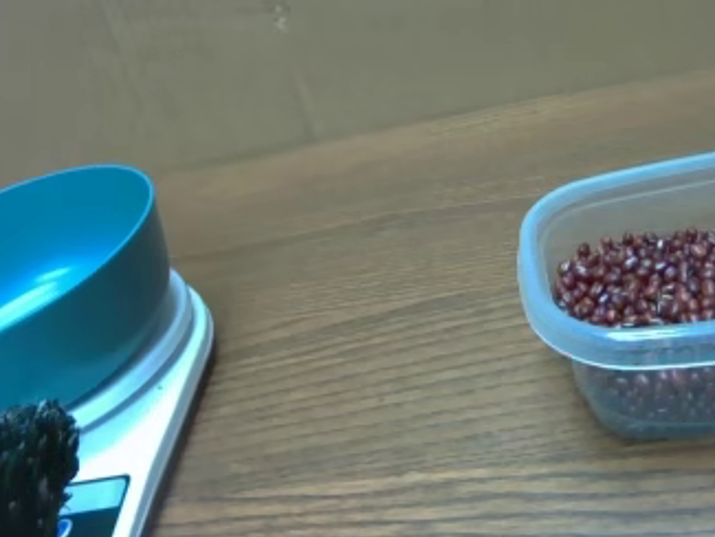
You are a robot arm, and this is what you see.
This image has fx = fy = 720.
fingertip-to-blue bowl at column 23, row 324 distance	26 centimetres
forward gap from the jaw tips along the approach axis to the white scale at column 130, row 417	19 centimetres
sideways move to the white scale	left: 14 centimetres
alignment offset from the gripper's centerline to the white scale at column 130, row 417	left: 14 centimetres and down: 18 centimetres
